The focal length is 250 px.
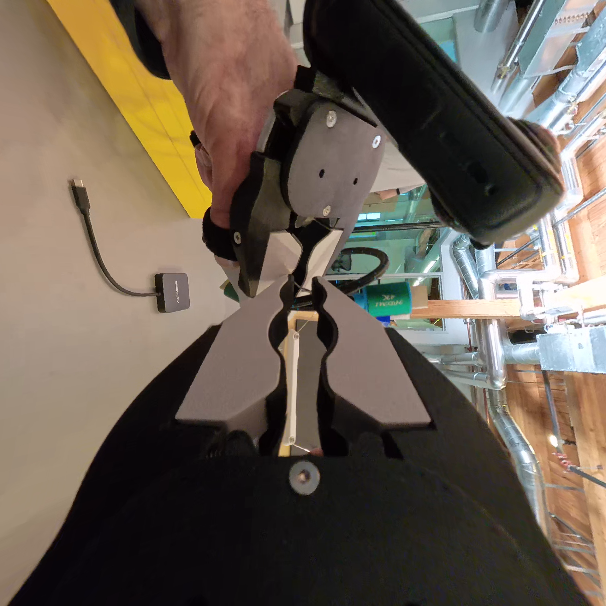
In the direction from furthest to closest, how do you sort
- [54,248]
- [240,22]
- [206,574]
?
[54,248] → [240,22] → [206,574]

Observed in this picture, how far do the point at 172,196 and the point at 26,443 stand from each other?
1.175ft

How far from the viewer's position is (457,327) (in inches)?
155.09

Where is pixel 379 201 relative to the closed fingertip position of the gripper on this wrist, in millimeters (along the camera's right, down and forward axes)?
(1165, -1519, 3703)

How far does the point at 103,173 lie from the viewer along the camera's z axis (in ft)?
0.992

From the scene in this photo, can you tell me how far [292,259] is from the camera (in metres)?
0.148

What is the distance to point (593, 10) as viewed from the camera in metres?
2.388

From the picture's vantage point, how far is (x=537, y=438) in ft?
11.079

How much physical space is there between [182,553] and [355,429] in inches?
1.73

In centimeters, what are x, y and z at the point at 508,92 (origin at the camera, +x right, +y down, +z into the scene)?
(245.0, -251.4, 303.3)

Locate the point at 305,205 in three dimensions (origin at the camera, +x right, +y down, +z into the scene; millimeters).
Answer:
(1, -47, 123)

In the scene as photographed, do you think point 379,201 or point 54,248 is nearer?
point 54,248

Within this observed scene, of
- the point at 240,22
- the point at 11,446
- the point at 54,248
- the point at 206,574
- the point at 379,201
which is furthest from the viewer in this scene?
the point at 379,201

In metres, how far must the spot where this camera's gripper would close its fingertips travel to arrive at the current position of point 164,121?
0.321

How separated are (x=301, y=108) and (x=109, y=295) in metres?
0.322

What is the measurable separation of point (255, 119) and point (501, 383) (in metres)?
3.555

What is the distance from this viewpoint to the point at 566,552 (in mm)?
2782

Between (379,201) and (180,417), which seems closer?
(180,417)

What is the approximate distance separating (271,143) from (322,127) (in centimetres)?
2.2

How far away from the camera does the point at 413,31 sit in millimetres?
78

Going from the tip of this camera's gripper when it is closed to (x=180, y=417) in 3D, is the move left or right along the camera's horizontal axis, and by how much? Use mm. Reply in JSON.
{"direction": "left", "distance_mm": 31}

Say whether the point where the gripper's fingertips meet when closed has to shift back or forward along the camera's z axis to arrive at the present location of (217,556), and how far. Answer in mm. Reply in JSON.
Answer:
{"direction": "back", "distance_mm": 112}

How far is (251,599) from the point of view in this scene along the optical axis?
0.037 metres

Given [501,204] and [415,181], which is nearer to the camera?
[501,204]

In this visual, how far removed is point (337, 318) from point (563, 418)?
4556 millimetres

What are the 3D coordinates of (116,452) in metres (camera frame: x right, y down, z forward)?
(-0.041, 0.033, 0.057)

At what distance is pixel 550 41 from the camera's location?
2.453 m
